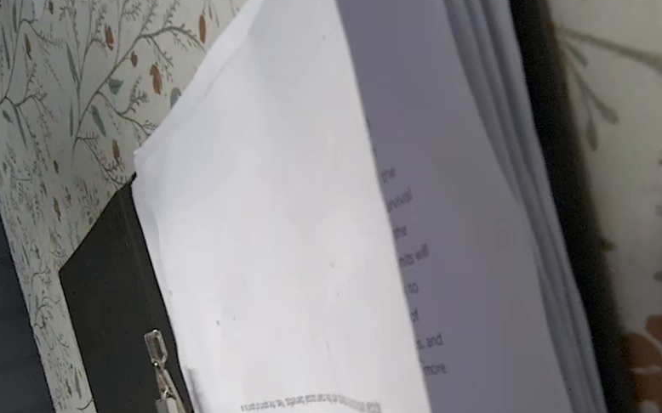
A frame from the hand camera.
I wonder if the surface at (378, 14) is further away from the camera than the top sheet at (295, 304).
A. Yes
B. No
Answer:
B
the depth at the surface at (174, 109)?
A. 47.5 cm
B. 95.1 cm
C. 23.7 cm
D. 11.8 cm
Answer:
C
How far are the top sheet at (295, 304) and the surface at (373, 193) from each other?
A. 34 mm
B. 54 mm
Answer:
B
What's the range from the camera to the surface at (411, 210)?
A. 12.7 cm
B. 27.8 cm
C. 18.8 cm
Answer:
A
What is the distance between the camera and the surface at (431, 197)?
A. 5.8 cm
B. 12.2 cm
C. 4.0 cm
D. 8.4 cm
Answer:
B
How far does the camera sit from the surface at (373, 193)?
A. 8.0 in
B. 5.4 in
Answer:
B
